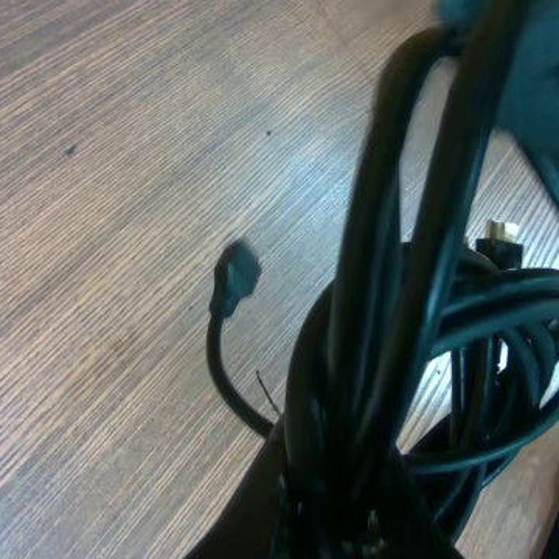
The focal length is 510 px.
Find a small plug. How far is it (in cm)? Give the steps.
Position in the image: (238, 266)
Endpoints: (216, 314), (249, 249)
Apparent span = √((249 - 216)² + (314 - 249)²) = 73 px
Physical span ≈ 4.7 cm
Distance from the camera = focal length · physical span / apparent span = 510 · 4.7 / 73 = 32.8 cm
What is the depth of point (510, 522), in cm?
39.5
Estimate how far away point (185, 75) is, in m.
0.326
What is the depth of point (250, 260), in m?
0.325
